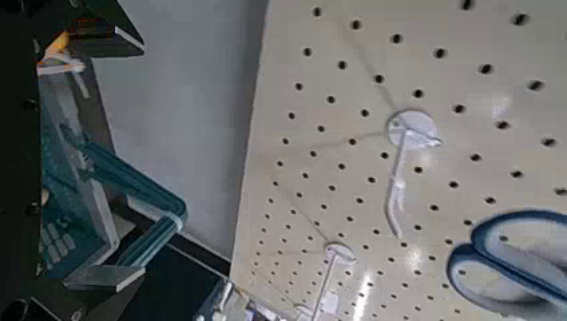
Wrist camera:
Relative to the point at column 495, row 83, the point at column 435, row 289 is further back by 123 millimetres.
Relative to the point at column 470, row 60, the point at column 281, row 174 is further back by 125 millimetres.
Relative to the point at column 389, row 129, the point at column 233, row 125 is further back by 110 millimetres.
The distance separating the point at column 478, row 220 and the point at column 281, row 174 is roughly 180 millimetres.
